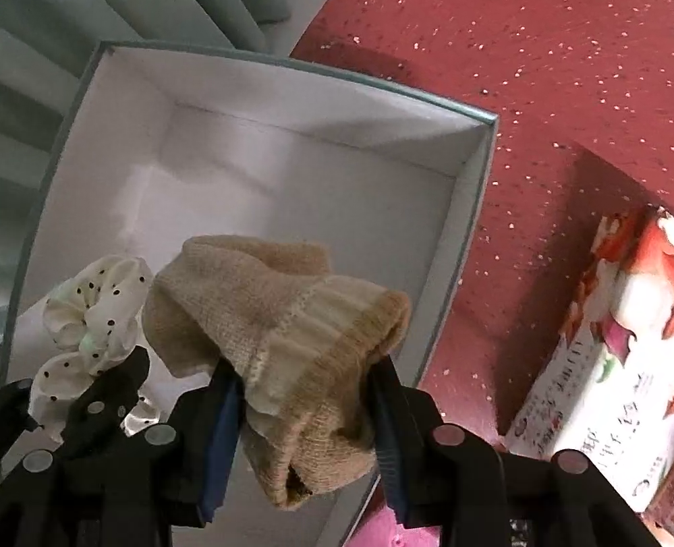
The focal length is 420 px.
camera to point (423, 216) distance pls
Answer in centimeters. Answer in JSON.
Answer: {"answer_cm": 24.3}
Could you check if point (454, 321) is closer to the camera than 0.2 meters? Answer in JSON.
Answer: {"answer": false}
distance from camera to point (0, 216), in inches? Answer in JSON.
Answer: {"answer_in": 17.7}
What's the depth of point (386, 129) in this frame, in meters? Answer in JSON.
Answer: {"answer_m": 0.198}
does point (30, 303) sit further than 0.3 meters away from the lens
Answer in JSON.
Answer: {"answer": false}
